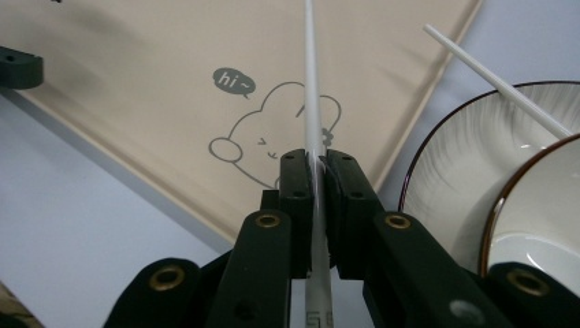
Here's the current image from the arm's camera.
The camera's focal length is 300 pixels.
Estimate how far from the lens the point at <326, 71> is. 0.198 m, roughly.
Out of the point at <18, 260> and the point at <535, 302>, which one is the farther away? That would be the point at <18, 260>.
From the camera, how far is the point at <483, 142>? That's 0.160 m.
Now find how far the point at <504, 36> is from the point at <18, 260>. 0.333 m
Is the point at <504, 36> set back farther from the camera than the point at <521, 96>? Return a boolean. true
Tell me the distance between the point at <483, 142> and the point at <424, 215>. The distance is about 0.053 m.
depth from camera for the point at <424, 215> About 0.151 m.
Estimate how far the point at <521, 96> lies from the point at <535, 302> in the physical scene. Around 0.141 m, point to point.
